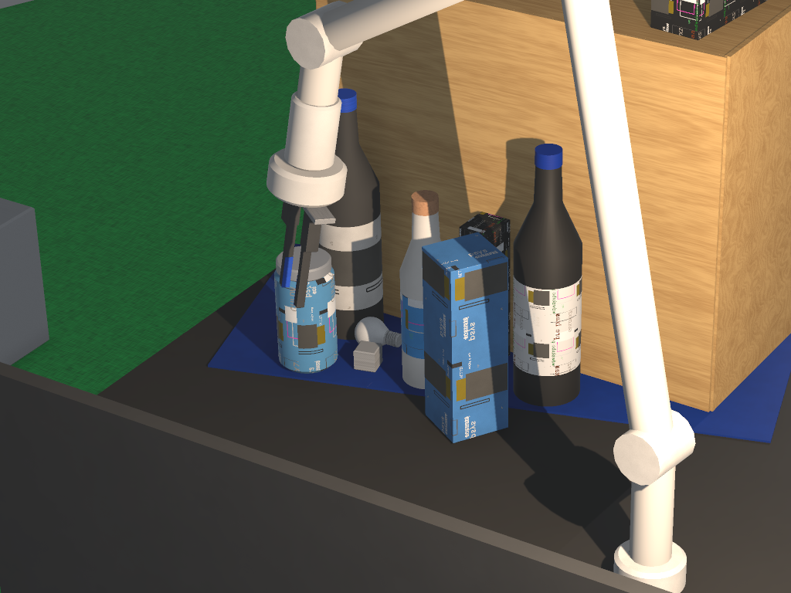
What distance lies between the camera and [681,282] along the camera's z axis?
8.182 feet

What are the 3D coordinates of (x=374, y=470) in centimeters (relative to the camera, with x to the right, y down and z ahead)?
(-2.3, 18.8, 246.8)

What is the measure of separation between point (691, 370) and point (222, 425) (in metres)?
0.53

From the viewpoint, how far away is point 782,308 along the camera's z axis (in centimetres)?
265.5

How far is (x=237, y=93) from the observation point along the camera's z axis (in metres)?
5.33

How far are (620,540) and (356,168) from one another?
555 millimetres

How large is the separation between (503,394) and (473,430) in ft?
0.17

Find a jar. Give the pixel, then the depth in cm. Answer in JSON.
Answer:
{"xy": [309, 323], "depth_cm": 260.5}

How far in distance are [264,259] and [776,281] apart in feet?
6.95

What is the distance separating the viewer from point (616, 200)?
6.848ft

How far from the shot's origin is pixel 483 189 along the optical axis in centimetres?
259.5

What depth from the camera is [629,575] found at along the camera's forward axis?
224.1cm

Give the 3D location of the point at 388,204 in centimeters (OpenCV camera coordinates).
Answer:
(-0.9, -10.8, 268.5)

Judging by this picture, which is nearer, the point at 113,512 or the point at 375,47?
the point at 113,512

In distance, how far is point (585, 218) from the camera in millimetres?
2531

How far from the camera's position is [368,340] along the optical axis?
2667 millimetres

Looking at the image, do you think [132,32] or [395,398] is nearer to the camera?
[395,398]

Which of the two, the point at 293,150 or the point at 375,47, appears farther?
the point at 375,47
